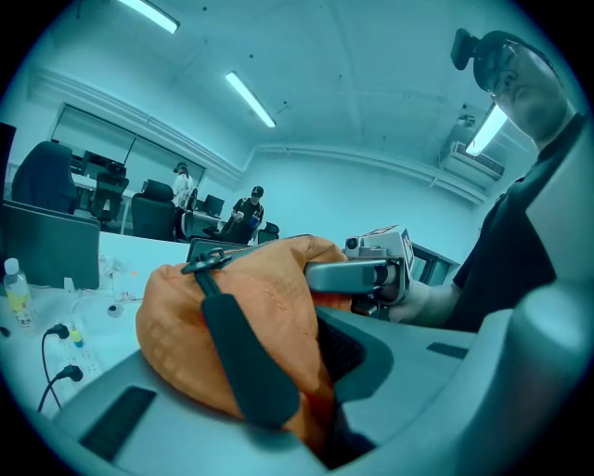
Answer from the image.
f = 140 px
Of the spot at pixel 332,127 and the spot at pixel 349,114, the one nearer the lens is the spot at pixel 349,114.
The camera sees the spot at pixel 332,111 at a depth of 1.84 metres.
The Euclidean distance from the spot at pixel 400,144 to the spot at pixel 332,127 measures 1.24 metres.
